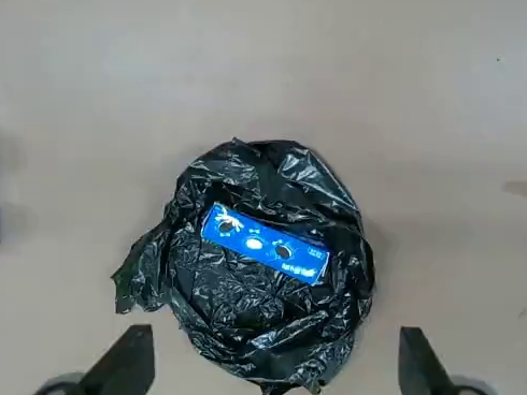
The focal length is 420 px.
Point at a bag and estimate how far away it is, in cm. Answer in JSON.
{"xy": [257, 268], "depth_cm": 64.9}
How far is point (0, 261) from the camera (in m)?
0.66
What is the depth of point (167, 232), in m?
0.62
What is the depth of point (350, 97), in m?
0.60
